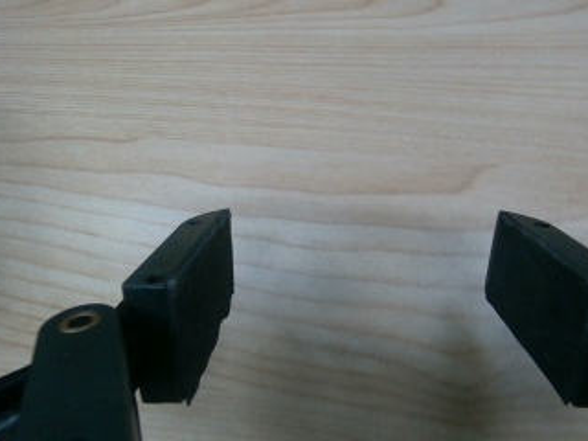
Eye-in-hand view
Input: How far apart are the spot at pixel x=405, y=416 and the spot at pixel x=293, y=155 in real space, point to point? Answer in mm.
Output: 94
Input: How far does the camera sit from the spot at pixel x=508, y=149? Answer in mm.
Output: 138
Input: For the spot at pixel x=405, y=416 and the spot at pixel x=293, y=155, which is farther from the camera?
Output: spot at pixel x=293, y=155
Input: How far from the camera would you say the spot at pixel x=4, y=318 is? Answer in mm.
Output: 133
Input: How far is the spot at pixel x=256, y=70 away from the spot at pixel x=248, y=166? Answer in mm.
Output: 52
